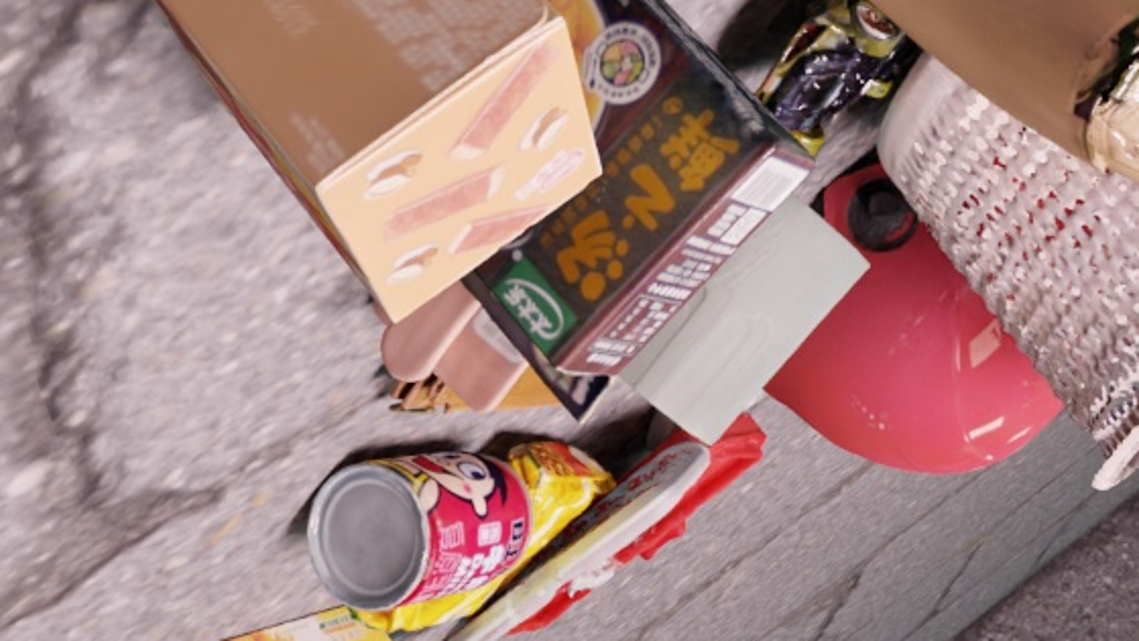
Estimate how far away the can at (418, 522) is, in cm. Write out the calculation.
Edge pixels: (309, 549), (531, 505)
Real span ≈ 10.4 cm
Span in the image = √((531 - 309)² + (549 - 505)²) = 226 px
Focal length ≈ 1870 px
Depth = focal length · real span / span in the image = 1870 · 10.4 / 226 = 86.1 cm
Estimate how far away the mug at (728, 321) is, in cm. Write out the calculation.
Edge pixels: (836, 231), (661, 415)
Real span ≈ 11.0 cm
Span in the image = √((836 - 661)² + (415 - 231)²) = 254 px
Depth = focal length · real span / span in the image = 1870 · 11.0 / 254 = 81.0 cm
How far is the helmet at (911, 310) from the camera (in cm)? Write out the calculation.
Edge pixels: (816, 199), (1011, 455)
Real span ≈ 17.8 cm
Span in the image = √((1011 - 816)² + (455 - 199)²) = 322 px
Depth = focal length · real span / span in the image = 1870 · 17.8 / 322 = 103.4 cm
